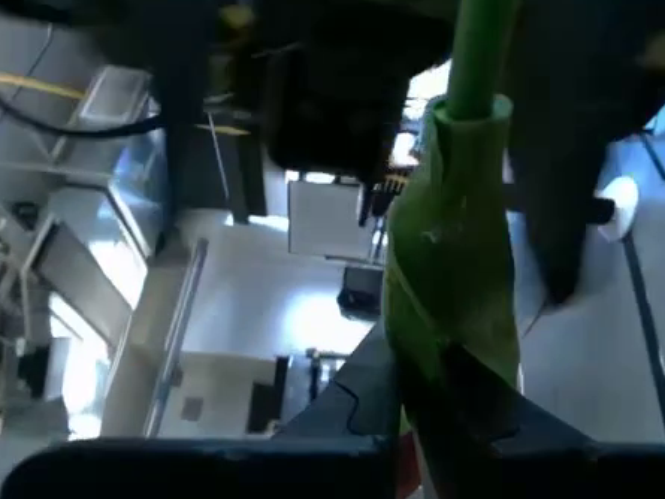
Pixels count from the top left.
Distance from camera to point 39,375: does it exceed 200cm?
Yes.
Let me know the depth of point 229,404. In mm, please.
4492mm.
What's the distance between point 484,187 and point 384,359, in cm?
3.3cm.
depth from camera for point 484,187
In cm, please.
8.0cm.
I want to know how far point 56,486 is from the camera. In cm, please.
3.7cm.
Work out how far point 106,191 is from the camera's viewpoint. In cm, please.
383.9cm.
